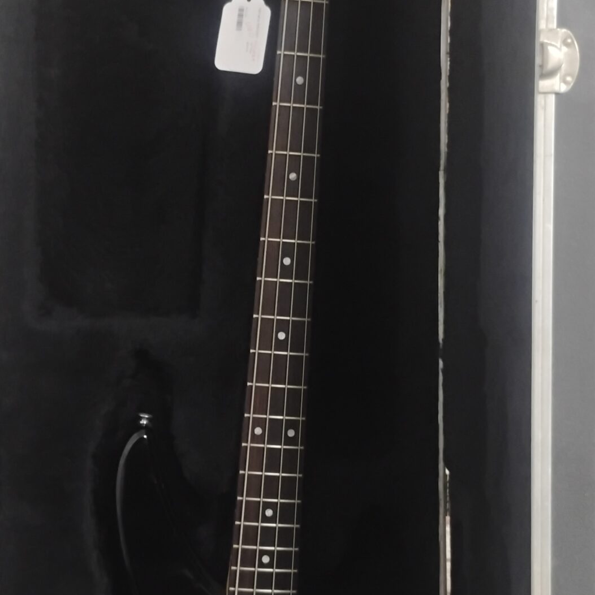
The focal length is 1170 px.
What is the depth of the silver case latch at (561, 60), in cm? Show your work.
Opposite edges: (557, 27), (557, 94)
True size ≈ 3.8 cm
Size in pixels = 94 - 27 = 67 px
Depth = focal length · true size / size in pixels = 1170 · 3.8 / 67 = 66.4 cm
